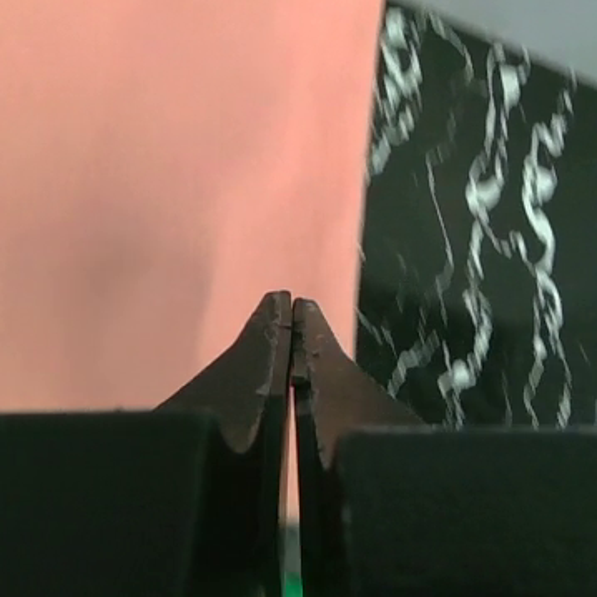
Measured at the fingertips, my distance to the pink fabric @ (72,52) is 12.3 cm.
